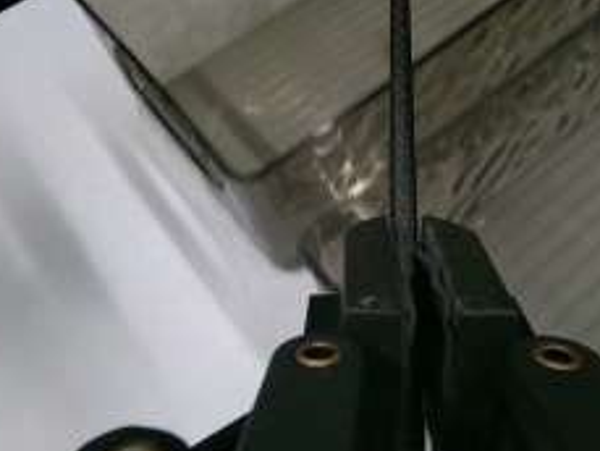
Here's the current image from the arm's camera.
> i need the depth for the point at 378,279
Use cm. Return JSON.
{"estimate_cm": 8.4}
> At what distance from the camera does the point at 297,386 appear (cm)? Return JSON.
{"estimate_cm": 6.6}
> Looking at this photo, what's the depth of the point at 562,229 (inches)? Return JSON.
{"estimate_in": 9.5}
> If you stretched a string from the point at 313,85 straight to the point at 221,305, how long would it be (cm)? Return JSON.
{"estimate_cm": 13.3}
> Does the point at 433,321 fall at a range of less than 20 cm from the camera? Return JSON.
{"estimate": true}
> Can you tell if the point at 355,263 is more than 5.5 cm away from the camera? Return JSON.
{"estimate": true}
